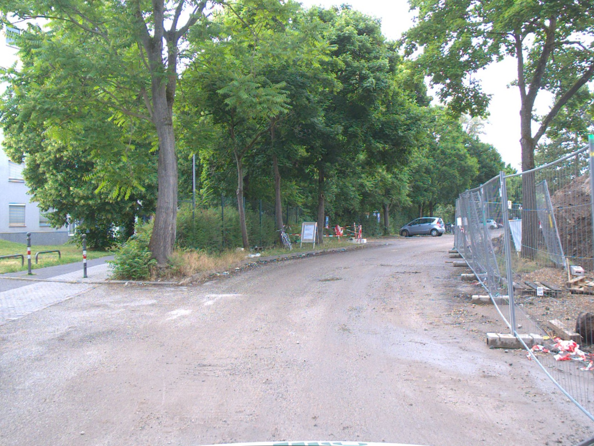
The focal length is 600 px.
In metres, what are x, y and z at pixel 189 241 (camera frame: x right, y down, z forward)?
(-3.09, 0.51, 17.11)

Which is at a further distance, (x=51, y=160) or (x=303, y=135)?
(x=51, y=160)

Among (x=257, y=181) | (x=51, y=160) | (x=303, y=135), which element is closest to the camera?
(x=303, y=135)

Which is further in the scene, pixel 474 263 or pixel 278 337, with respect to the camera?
pixel 474 263

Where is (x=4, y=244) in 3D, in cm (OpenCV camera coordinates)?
(-1849, 129, 3762)

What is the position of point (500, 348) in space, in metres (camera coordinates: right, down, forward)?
(2.38, 1.40, 7.07)

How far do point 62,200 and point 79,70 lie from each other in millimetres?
16412

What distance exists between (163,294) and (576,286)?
8.11m

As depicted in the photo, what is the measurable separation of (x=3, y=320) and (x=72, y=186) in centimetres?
2054

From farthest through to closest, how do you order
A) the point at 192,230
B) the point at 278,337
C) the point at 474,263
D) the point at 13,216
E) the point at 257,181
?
1. the point at 13,216
2. the point at 257,181
3. the point at 192,230
4. the point at 474,263
5. the point at 278,337

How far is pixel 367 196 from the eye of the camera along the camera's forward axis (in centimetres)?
4489

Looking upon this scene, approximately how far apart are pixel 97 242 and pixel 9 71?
57.7 feet

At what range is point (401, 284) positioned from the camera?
1336cm

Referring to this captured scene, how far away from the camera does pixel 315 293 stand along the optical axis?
40.4 feet

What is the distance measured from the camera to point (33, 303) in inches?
437

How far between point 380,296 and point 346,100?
1525cm

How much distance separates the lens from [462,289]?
12412 mm

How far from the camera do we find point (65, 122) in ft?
51.6

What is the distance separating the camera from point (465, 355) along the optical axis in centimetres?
675

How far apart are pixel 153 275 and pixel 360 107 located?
14.2 m

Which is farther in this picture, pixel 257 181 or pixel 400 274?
pixel 257 181

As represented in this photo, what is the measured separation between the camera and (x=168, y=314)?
9.64 meters

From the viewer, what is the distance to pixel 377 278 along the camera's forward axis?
1481 cm
